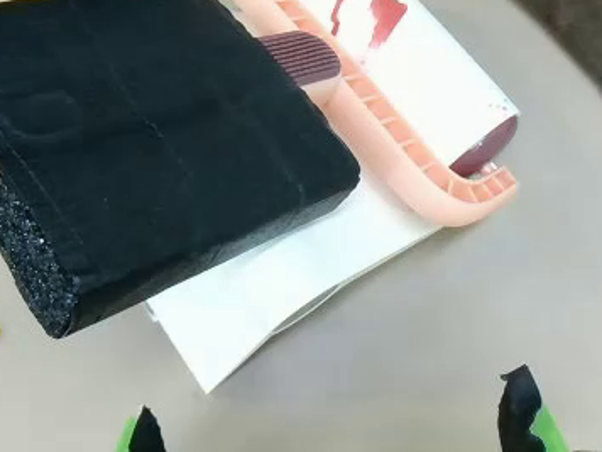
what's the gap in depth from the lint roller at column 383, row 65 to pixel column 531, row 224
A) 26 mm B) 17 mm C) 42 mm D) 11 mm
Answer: C) 42 mm
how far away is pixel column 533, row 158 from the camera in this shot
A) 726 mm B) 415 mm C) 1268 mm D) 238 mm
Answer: D) 238 mm
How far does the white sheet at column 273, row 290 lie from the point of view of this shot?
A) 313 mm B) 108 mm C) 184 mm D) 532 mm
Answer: C) 184 mm
